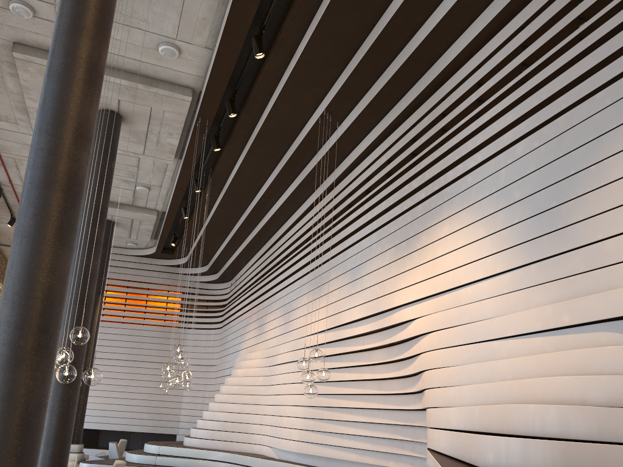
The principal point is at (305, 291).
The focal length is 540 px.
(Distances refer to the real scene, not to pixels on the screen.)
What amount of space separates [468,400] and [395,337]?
6.09 ft

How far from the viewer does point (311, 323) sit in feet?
27.5

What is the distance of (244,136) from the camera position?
8603mm

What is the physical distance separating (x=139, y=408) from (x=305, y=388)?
1038cm

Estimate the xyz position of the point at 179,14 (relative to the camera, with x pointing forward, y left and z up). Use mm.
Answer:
(6310, 1483, 3256)

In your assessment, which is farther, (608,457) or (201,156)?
(201,156)

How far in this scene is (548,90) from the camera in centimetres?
411

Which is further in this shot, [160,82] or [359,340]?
[160,82]

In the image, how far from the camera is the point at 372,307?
21.1 feet

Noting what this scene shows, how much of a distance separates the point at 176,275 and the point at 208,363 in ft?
9.56

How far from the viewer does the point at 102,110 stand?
8.18 meters

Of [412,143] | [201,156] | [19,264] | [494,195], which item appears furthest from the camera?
[201,156]

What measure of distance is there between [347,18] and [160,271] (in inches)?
461

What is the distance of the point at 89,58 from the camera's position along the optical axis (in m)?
3.74

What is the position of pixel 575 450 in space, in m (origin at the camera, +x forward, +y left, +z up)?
(2.58, -1.30, -0.76)

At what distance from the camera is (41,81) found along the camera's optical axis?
7.57 metres

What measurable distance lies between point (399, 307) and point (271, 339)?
4.80 meters

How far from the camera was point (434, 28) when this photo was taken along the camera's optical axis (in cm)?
524

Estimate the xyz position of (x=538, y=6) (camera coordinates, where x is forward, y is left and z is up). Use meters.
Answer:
(4.43, -1.93, 2.35)

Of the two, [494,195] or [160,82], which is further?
[160,82]

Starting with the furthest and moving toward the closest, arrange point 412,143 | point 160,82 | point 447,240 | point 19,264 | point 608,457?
point 160,82 → point 412,143 → point 447,240 → point 19,264 → point 608,457

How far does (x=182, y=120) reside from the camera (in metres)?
8.35

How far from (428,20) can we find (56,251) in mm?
4184
